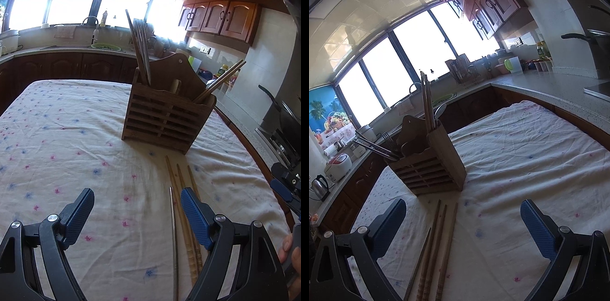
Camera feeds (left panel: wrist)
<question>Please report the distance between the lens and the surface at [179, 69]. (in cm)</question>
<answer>Estimated at 24.3 centimetres.</answer>
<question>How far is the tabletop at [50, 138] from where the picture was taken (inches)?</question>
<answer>Approximately 8.5 inches.</answer>
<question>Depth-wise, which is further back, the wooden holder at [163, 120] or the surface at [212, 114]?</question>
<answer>The surface at [212, 114] is more distant.</answer>
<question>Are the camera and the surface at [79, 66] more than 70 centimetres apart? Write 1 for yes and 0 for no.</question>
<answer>1</answer>
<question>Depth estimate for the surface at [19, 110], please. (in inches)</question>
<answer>Maybe 9.3 inches.</answer>
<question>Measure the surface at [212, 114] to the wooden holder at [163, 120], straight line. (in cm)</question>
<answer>Close to 41.5 centimetres.</answer>
